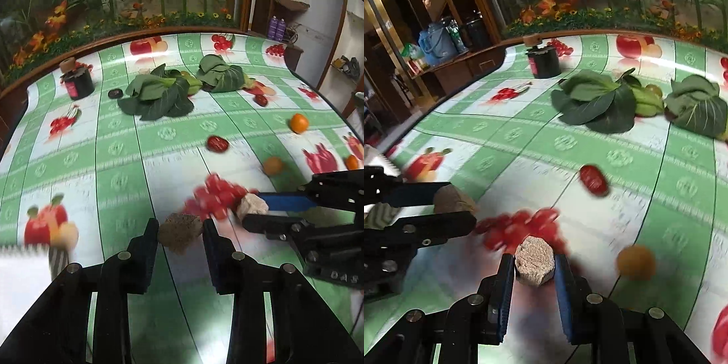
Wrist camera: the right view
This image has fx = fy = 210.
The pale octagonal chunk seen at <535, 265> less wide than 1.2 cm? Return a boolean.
false
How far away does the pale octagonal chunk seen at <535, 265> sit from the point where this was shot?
The depth is 0.112 m.
